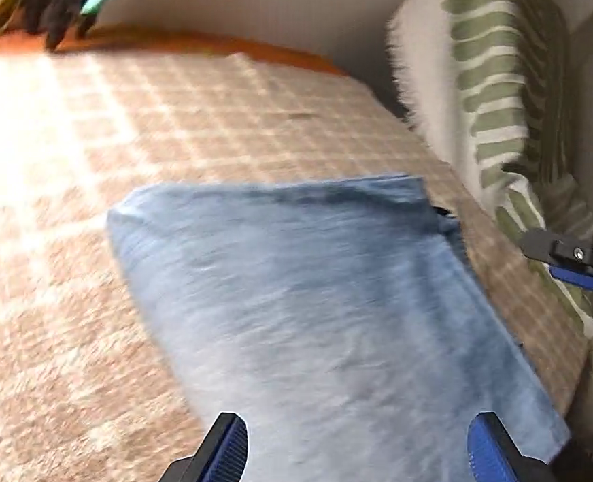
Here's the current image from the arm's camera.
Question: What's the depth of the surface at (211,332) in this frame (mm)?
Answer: 193 mm

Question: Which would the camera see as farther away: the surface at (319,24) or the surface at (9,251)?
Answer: the surface at (319,24)

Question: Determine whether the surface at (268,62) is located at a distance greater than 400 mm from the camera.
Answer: yes

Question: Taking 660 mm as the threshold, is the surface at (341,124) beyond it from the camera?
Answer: no

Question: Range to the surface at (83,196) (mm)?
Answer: 250 mm

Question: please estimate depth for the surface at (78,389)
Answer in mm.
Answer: 170 mm

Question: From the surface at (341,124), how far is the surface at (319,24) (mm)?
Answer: 253 mm

